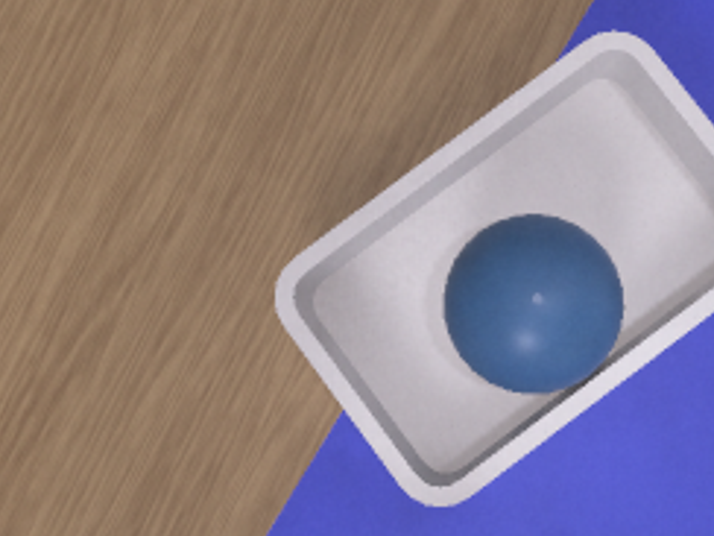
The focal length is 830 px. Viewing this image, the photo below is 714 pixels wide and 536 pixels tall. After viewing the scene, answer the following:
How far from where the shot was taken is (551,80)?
30.8cm

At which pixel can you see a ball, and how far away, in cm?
(534, 303), 26.9 cm

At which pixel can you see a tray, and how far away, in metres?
(560,162), 0.339 metres

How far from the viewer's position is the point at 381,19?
36.3 cm

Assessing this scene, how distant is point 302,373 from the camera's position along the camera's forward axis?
35.4 cm

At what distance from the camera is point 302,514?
34.6 cm
